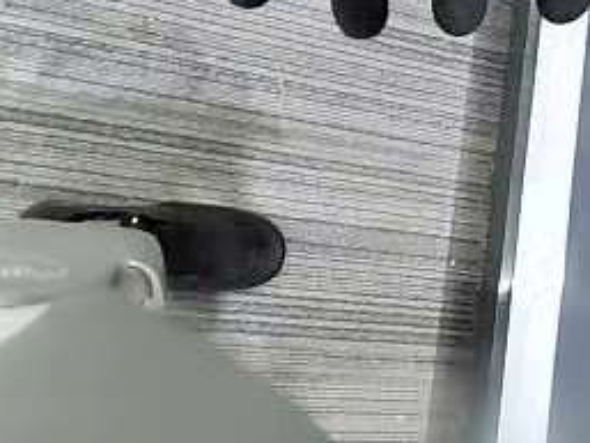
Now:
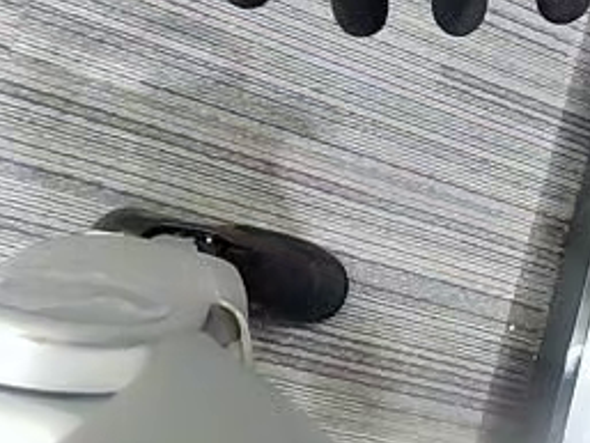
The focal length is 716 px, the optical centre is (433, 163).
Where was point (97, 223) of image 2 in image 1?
[18, 221]
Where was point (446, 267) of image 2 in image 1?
[379, 214]
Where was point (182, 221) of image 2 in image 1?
[105, 206]
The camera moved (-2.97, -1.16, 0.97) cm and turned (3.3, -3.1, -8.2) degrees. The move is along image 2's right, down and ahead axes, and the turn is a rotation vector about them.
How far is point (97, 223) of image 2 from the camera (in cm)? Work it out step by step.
Same point in image 1: (18, 221)
Lens distortion: small
With the camera's turn undone = (18, 221) rotated by (-3.3, 3.1, 8.2) degrees = (60, 205)
Disparity in x = 60 - 97 = -37 px
Pixels from centre = 60 - 433 = -373 px
Depth = (focal length * move right - pixels from centre * move ahead) / disparity = (716 * (-2.97) - (-373) * 0.97) / (-37) = (-2126.52 - (-361.81)) / (-37) = -1764.71 / (-37) = 47.7 cm
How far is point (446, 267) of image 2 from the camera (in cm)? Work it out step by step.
Same point in image 1: (379, 214)
Lens distortion: small
With the camera's turn undone = (379, 214) rotated by (-3.3, 3.1, 8.2) degrees = (408, 250)
Disparity in x = 408 - 446 = -38 px
Pixels from centre = 408 - 433 = -25 px
Depth = (focal length * move right - pixels from centre * move ahead) / disparity = (716 * (-2.97) - (-25) * 0.97) / (-38) = (-2126.52 - (-24.25)) / (-38) = -2102.27 / (-38) = 55.3 cm
